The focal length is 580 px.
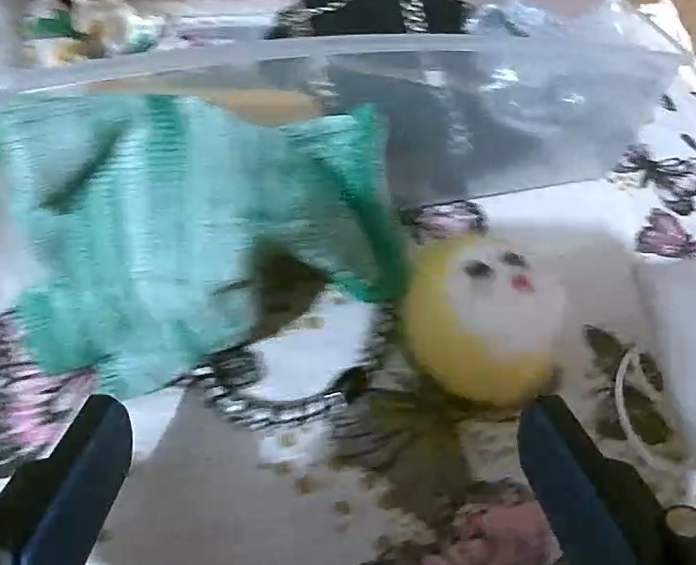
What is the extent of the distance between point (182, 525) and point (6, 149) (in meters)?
0.093

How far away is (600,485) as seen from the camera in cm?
8.1

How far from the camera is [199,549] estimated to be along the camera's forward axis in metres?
0.123

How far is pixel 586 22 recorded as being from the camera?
0.236 metres

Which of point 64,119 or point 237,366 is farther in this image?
point 237,366

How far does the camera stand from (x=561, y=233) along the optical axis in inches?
8.61

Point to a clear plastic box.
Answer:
(288,57)

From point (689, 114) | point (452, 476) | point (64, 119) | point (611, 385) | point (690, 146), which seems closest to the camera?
point (64, 119)

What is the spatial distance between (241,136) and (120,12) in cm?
13.9

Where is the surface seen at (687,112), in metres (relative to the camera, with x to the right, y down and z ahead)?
(0.213, -0.103, 0.306)

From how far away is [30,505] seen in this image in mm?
70

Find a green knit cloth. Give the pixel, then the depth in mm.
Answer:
[175,227], 108 mm

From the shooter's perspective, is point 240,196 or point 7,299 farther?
point 7,299

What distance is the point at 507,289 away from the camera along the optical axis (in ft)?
0.468

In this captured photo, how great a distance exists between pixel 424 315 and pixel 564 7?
0.195 m

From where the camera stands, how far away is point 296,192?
4.71 inches

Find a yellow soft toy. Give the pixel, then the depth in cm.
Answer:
(481, 321), 14.0 cm

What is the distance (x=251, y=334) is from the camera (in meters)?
0.162

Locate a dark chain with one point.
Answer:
[288,396]

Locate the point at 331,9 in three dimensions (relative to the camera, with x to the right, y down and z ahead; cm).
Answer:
(-0.6, -11.0, 21.7)

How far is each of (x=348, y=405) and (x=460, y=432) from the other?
3.3cm
